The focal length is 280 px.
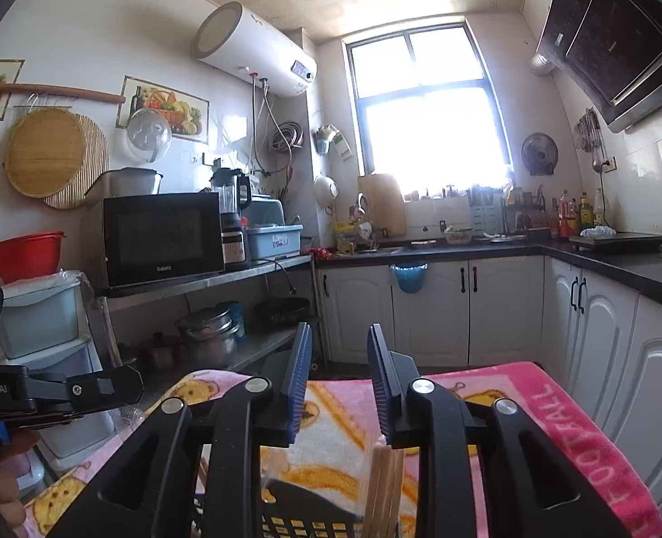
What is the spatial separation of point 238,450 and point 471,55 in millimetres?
2611

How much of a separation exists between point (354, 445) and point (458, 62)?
99.23 inches

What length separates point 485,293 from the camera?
1232 mm

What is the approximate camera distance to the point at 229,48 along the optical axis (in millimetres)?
1062

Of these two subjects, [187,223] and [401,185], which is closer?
[187,223]

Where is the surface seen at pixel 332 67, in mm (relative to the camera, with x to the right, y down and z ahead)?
(-3, -1743, 1967)

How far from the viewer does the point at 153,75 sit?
944mm

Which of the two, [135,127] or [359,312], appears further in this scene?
[359,312]

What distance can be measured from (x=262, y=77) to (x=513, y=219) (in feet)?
6.002

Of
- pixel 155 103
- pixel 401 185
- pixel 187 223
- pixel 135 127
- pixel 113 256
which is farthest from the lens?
pixel 401 185

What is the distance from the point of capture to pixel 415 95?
1831 millimetres

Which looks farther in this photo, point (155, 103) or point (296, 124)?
point (296, 124)

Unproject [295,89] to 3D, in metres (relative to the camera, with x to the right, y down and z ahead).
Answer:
(-0.257, -1.260, 1.665)

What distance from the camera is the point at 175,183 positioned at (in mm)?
1172

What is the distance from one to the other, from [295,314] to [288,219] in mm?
762

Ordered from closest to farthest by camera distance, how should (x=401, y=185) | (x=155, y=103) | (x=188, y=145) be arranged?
(x=155, y=103)
(x=188, y=145)
(x=401, y=185)

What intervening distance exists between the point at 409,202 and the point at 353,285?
31.50 inches

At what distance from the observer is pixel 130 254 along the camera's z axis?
64.5 cm

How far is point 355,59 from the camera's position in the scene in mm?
2010

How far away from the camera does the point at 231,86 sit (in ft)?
4.755

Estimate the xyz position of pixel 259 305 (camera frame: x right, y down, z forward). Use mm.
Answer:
(-416, 211, 1590)

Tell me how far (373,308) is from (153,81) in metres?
1.711

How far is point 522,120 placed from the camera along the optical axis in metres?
1.402
